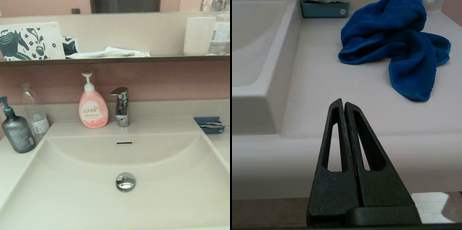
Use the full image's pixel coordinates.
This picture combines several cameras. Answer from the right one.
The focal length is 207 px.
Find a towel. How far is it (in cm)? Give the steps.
Pixel: (396, 41)
Endpoints: (352, 14), (442, 64)
Size in the image = sqrt((442 - 352)^2 + (64 - 14)^2) = 103 px
Actual size: about 17.8 cm
Distance from the camera = focal length * actual size / size in the image = 207 * 17.8 / 103 = 35.8 cm
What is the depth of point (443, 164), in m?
0.215
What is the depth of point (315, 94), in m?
0.291
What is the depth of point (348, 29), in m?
0.353
